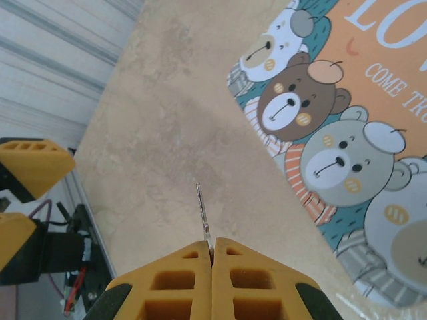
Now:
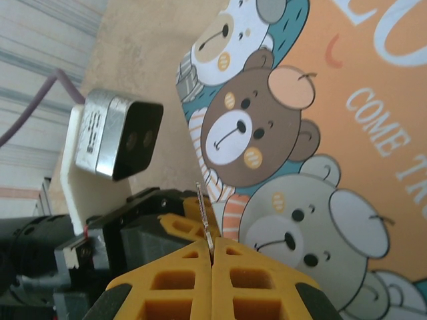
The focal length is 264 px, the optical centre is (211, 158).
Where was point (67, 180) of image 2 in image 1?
moved
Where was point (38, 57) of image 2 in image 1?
[80, 31]
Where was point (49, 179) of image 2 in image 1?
[73, 150]
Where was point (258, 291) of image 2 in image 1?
on the gripper
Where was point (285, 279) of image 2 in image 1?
on the gripper
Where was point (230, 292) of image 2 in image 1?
on the gripper
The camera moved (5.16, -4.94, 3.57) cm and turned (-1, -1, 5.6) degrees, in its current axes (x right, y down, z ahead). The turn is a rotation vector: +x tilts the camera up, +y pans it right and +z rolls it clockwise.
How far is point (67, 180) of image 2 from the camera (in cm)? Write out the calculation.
In image 1: it moved, so can't triangulate
Depth by eye ≈ 12.3 cm
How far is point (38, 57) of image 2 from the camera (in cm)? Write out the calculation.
In image 1: (80, 31)
Lens distortion: small
Without the rotation = (80, 31) rotated by (1, 1, -5.6) degrees = (73, 40)
Disparity in x = 73 - 38 = 35 px
Pixels from centre = 73 - 211 = -138 px
Depth = (focal length · move right - pixels from centre · move ahead) / disparity = (264 · 5.16 - (-138) · 3.57) / 35 = (1362.24 - (-492.66)) / 35 = 1854.9 / 35 = 53.0 cm
